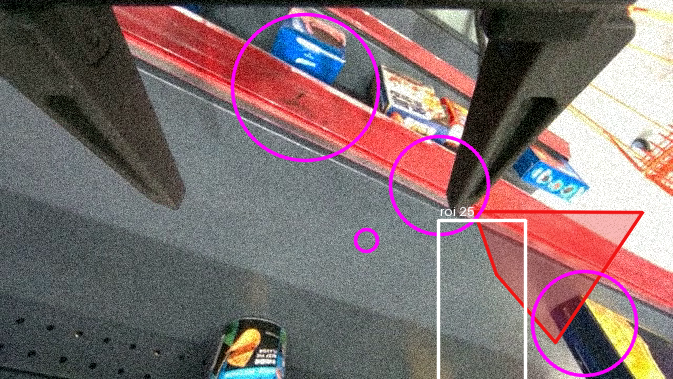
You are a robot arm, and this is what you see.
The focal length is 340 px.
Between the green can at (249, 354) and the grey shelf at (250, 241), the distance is 13.2 centimeters.
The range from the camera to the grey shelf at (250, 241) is 30.4 centimeters.
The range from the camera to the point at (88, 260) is 32.0 centimeters.
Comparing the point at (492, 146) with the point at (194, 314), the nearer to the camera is the point at (492, 146).
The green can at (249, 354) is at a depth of 35.0 centimeters.
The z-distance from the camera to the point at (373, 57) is 58.3 centimeters.
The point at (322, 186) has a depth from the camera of 26.9 centimeters.
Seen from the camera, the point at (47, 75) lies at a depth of 7.0 centimeters.
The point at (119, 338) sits 39.1 centimeters from the camera.
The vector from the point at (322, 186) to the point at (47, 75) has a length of 20.6 centimeters.
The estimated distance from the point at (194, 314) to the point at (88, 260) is 11.3 centimeters.
